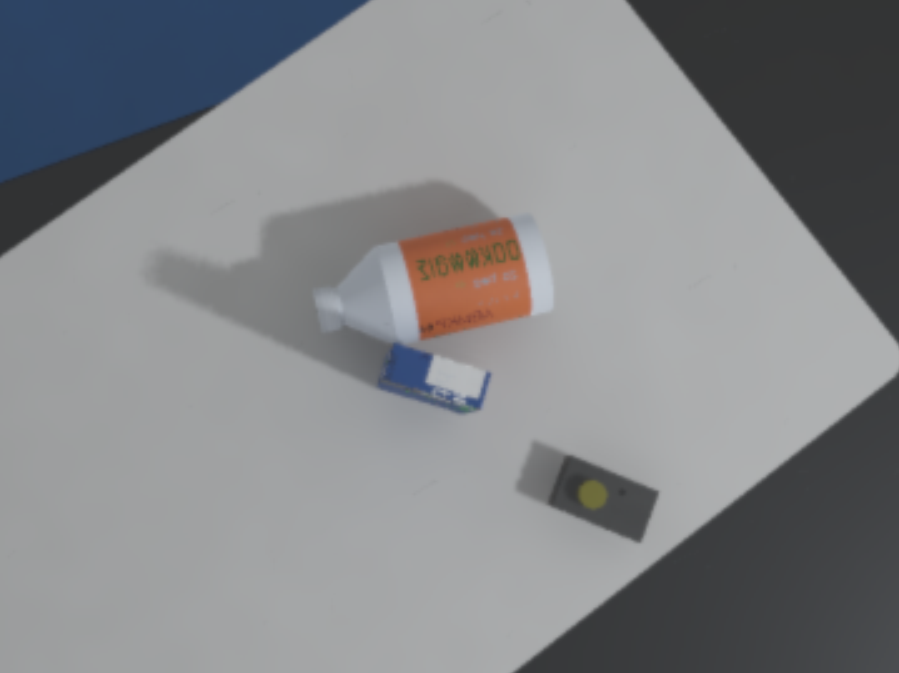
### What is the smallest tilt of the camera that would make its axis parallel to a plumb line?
7 degrees

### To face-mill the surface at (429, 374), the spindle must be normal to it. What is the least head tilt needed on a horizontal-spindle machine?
90 degrees

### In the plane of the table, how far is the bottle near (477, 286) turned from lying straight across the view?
13 degrees

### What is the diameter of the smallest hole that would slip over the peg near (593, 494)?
1.8 cm

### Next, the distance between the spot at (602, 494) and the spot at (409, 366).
18.1 cm

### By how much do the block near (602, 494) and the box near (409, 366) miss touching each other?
7.6 cm

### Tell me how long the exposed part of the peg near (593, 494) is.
0.8 cm

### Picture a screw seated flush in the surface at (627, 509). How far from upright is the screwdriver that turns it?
1 degree

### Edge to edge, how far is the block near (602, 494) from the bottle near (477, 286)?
9.7 cm

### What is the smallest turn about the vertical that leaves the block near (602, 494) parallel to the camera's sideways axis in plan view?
22 degrees

